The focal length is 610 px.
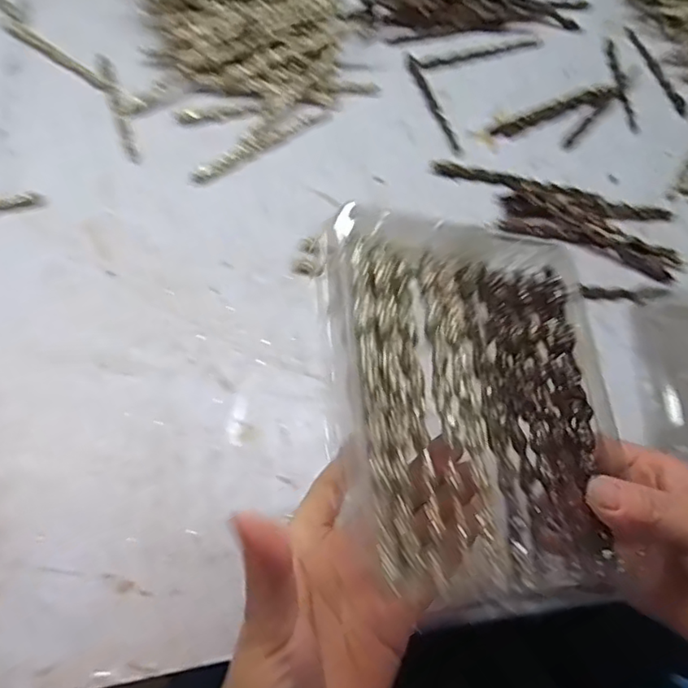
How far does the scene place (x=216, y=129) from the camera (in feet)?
1.854

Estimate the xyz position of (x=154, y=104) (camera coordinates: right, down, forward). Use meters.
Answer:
(-0.178, -0.225, 0.569)

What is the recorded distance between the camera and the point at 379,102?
61.2 centimetres

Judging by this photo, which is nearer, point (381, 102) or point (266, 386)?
point (266, 386)

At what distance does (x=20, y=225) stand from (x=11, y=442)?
7.43 inches

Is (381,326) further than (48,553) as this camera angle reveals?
No

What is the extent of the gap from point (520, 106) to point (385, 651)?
54.9 cm

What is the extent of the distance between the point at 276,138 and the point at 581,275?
300 mm

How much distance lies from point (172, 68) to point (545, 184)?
365 millimetres

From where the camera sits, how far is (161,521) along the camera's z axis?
368 millimetres

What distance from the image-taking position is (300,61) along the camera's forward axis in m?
0.603

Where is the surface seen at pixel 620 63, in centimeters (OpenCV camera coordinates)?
(31.0, -31.6, 68.1)

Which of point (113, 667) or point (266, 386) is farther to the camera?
point (266, 386)

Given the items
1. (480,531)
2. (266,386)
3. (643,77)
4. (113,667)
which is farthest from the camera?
(643,77)

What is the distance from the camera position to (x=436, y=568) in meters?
0.248

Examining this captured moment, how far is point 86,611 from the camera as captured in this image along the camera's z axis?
0.341 m

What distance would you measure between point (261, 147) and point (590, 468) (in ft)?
1.351

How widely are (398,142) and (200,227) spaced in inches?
8.22

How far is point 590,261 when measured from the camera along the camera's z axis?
51.1 cm

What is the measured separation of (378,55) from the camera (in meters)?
0.635

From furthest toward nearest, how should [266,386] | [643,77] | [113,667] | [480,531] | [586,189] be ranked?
[643,77] → [586,189] → [266,386] → [113,667] → [480,531]

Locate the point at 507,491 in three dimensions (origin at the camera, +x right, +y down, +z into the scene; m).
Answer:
(0.074, 0.067, 0.273)

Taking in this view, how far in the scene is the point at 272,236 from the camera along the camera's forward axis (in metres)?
0.508
